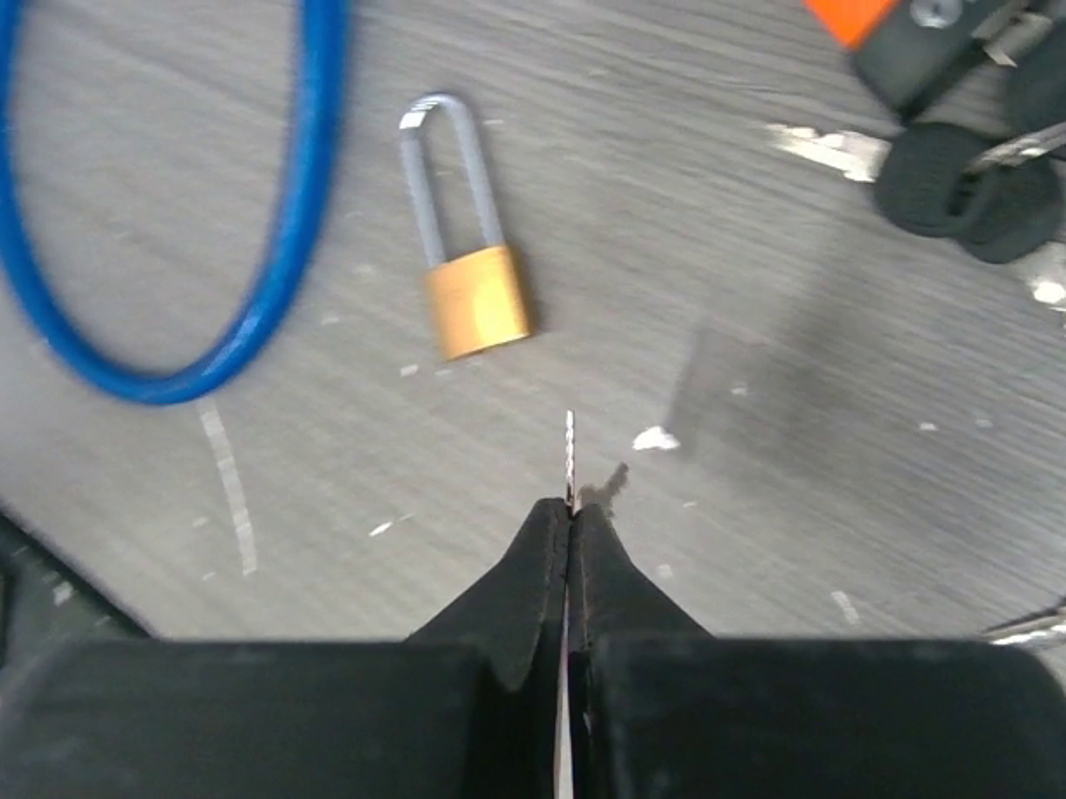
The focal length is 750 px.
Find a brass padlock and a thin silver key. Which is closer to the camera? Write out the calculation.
Brass padlock: at (474, 290), depth ≈ 20.6 cm
Thin silver key: at (1047, 273), depth ≈ 15.5 cm
Compare the depths: 15.5 < 20.6
Answer: thin silver key
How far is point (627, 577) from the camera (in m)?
0.101
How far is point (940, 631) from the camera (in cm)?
18.2
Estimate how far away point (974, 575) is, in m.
0.176
